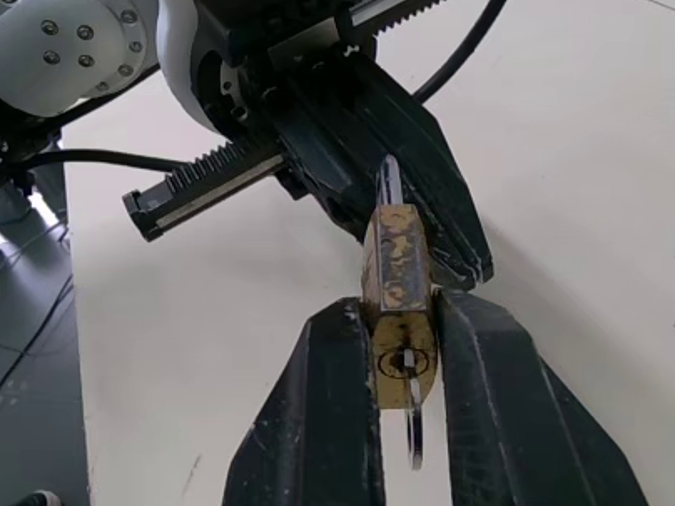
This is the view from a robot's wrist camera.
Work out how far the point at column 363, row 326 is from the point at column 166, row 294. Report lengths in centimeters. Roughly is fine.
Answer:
26 cm.
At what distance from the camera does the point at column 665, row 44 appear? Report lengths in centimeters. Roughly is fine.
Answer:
35 cm.
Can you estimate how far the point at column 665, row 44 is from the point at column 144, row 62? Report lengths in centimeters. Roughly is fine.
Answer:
27 cm.
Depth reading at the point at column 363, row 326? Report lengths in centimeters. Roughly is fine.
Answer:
9 cm.
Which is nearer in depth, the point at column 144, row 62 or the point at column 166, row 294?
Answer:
The point at column 144, row 62.
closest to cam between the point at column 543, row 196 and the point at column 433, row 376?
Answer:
The point at column 433, row 376.
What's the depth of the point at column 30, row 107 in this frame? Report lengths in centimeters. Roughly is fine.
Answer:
24 cm.
